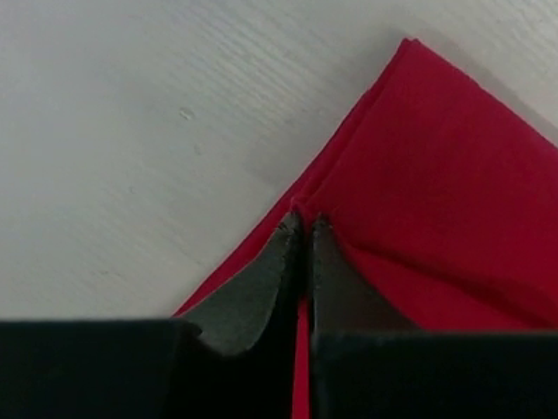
[request] Which one is closer to the lens, the point at (322,280) or the point at (531,234), in this image?
[1] the point at (531,234)
[2] the point at (322,280)
[reply] [2]
[request] From the camera, how far is the point at (420,28)?
[1] 2.9 inches
[2] 6.1 inches
[reply] [2]
[request] Does the gap between the lens and the point at (335,7) exceed 10 inches?
[1] Yes
[2] No
[reply] [2]
[request] Looking at this photo, what's the depth of the point at (353,99)?
[1] 3.4 inches
[2] 12.7 inches
[3] 6.6 inches
[4] 24.5 inches
[reply] [3]
